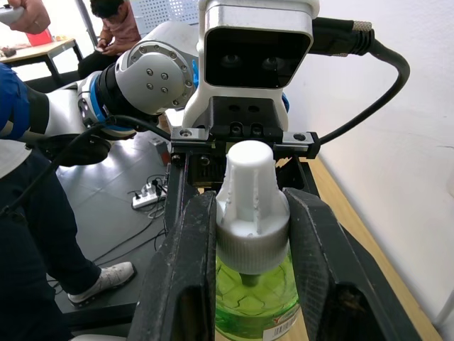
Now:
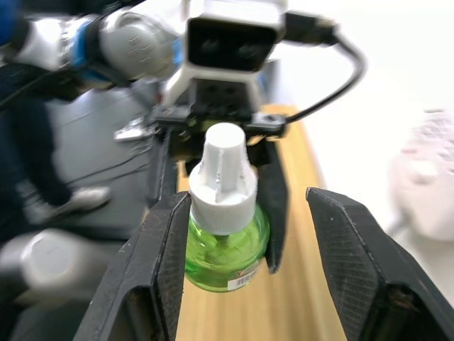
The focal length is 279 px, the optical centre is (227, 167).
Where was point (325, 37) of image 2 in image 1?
moved
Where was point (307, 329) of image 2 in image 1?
out of view
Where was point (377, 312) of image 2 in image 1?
on the gripper
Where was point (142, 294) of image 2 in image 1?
on the gripper
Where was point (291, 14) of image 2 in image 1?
moved
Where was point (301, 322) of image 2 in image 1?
out of view
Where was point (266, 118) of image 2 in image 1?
moved
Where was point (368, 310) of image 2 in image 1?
on the gripper
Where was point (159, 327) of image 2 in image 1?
on the gripper
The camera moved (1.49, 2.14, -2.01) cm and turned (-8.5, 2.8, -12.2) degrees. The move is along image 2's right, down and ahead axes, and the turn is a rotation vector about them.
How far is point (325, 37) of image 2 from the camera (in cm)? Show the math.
Same point in image 1: it moved, so can't triangulate
Estimated depth ≈ 15.0 cm
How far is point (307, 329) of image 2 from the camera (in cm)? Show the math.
Same point in image 1: out of view, so can't triangulate
Estimated depth ≈ 30.0 cm
